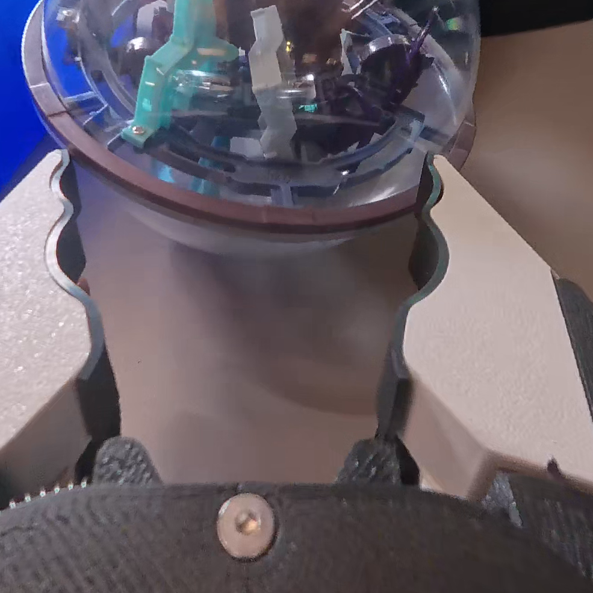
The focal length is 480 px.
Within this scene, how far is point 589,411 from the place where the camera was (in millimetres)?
74

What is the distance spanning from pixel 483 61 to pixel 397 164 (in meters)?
0.231

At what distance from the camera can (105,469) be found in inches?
2.42

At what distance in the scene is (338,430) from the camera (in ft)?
0.619

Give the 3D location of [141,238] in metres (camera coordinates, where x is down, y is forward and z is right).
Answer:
(-0.029, 0.228, -0.076)

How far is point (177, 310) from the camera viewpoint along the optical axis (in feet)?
0.687

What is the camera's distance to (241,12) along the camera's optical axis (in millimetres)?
114

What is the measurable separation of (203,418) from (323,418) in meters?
0.044

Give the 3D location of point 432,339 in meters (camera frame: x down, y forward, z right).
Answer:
(0.005, 0.081, 0.021)

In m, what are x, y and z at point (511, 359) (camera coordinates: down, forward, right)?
(0.008, 0.080, 0.031)

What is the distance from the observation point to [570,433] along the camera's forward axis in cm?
7.2

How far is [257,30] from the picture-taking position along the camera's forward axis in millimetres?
115

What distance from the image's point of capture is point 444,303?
0.087m

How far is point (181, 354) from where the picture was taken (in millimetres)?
200
